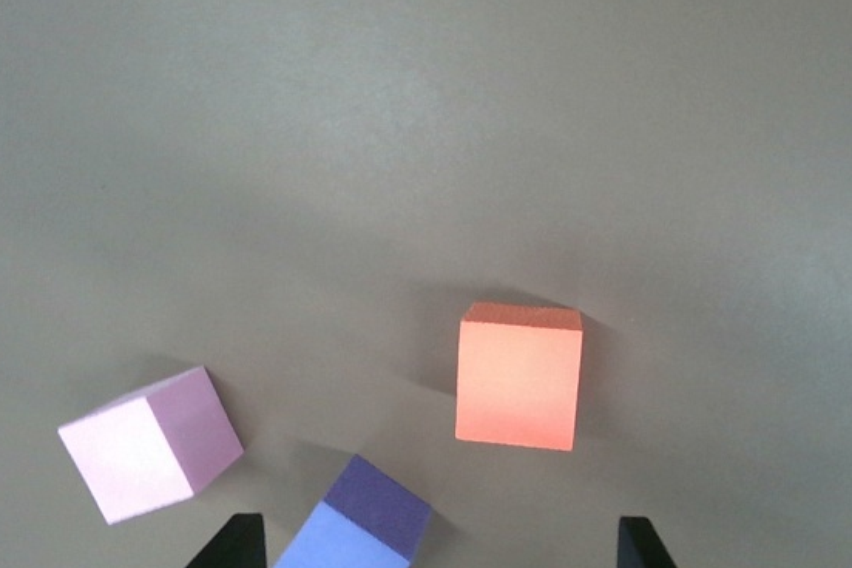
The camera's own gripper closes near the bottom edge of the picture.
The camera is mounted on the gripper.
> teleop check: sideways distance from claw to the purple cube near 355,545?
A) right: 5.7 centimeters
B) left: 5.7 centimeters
B
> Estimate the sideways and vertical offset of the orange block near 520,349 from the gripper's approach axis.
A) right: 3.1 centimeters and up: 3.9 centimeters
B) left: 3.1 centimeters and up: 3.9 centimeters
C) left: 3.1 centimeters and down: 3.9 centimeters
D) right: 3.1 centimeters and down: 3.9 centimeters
A
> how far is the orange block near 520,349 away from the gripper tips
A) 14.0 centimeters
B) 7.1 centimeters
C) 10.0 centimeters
A
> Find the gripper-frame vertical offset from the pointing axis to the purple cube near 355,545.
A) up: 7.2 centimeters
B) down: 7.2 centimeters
B
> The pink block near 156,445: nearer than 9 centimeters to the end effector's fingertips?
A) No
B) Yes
A
